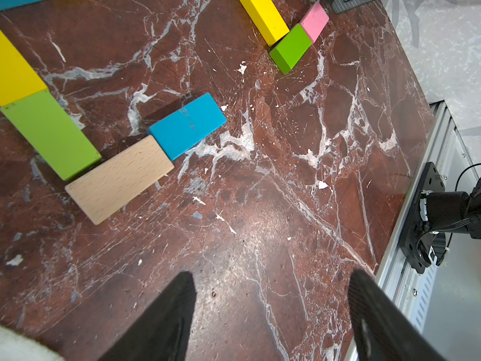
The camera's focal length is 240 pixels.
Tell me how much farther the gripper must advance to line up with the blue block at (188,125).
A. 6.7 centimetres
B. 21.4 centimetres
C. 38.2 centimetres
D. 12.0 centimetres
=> D.
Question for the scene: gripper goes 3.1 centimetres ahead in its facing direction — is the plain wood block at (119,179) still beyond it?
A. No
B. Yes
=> B.
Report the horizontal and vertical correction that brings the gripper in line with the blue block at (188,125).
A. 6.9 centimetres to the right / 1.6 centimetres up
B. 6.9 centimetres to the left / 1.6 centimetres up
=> B.
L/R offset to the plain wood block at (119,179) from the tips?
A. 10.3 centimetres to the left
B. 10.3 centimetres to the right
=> A.
